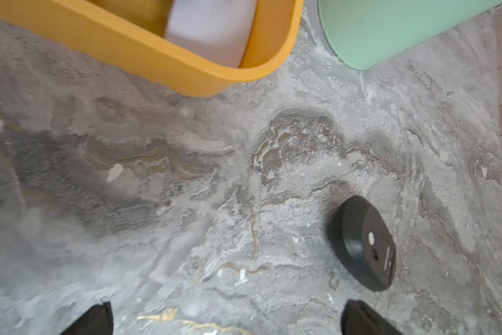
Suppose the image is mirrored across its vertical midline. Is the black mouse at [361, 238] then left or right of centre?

left

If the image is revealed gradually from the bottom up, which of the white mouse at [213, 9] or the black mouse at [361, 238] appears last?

the white mouse

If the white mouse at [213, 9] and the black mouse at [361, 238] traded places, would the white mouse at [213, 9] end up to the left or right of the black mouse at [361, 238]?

right

